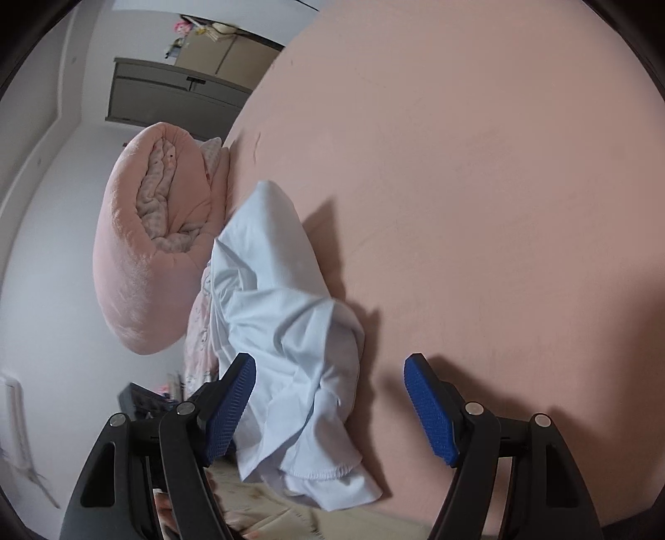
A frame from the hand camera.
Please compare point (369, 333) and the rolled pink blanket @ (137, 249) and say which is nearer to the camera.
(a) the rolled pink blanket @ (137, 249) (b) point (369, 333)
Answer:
b
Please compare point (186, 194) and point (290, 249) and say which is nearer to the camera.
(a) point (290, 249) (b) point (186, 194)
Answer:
a
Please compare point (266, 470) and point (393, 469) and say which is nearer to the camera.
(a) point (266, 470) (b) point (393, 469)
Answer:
b
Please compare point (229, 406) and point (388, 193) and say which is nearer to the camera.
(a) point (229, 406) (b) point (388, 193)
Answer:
a
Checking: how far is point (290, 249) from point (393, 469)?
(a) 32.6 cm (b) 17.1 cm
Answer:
b
